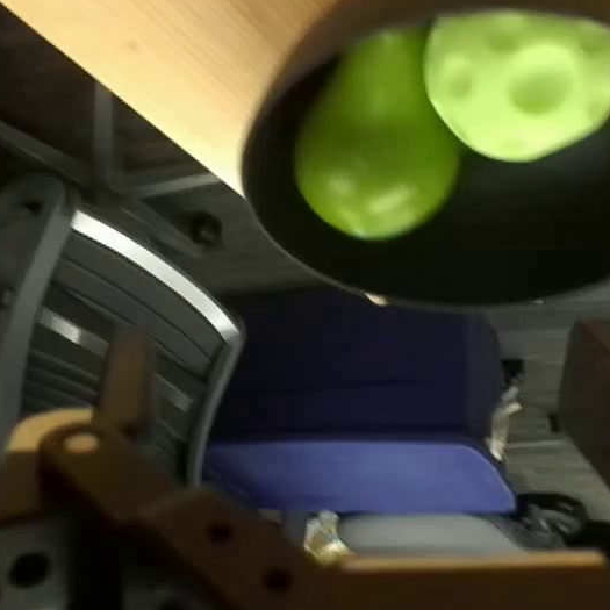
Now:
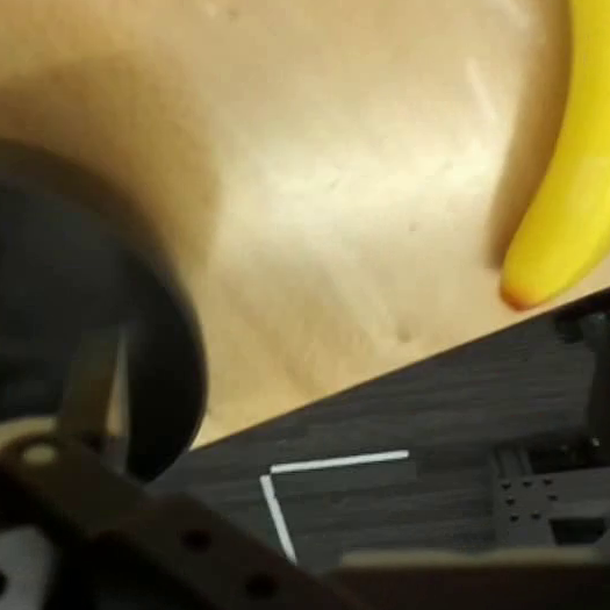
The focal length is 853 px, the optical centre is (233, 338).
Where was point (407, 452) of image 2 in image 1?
out of view
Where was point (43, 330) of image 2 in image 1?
hidden
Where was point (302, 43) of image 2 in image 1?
out of view
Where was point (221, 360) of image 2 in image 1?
out of view
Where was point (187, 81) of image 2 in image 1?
out of view
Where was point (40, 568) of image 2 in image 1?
on the gripper
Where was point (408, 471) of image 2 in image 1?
out of view
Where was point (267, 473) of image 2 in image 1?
hidden
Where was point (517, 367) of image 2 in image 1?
out of view
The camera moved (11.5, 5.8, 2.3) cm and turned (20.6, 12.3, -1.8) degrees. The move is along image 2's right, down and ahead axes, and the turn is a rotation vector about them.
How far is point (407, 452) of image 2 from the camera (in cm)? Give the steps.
Same point in image 1: out of view, so can't triangulate
Depth by eye ≈ 167.4 cm
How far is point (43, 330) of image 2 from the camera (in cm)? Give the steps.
Same point in image 1: hidden, so can't triangulate
Depth by eye ≈ 37.6 cm
